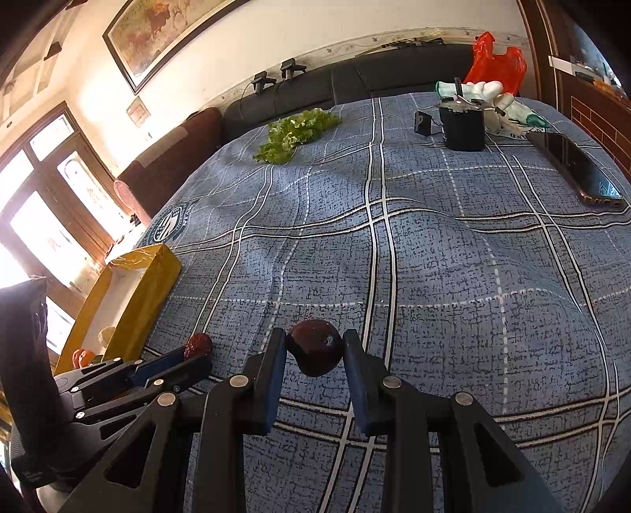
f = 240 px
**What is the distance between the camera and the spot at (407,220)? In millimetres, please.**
~160mm

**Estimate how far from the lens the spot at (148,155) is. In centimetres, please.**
~106.7cm

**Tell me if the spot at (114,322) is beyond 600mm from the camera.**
no

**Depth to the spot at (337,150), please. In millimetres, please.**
~309mm

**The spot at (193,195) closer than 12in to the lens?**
no

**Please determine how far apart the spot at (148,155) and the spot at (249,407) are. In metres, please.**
~1.553m

